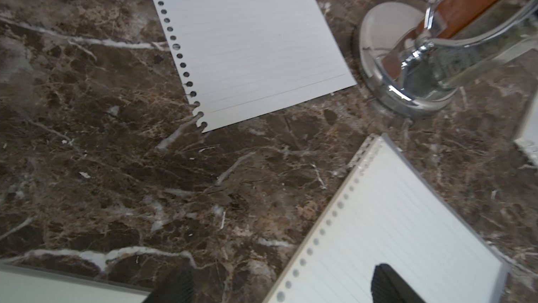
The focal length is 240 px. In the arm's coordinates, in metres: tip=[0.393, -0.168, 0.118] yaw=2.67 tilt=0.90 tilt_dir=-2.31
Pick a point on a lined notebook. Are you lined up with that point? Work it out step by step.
Lined notebook: pixel (256, 53)
Where the gripper would land if lowered straight down: (241, 263)
Error right in the image ~ 0.003 m
Error up in the image ~ 0.182 m
Image right, in the arm's axes = (cos(yaw), sin(yaw)) = (cos(2.67), sin(2.67)) = (-0.891, 0.454)
Image up, in the arm's axes = (-sin(yaw), cos(yaw)) = (-0.454, -0.891)
Move = error right * image right + error up * image up = 0.003 * (-0.891, 0.454) + 0.182 * (-0.454, -0.891) = (-0.085, -0.161) m
Target = tip + move = (0.393, -0.168) + (-0.085, -0.161) = (0.308, -0.329) m
Distance to move = sqrt((-0.085)**2 + (-0.161)**2) = 0.182 m
Lined up (within 0.02 m)? 0.182 >= 0.02, so no
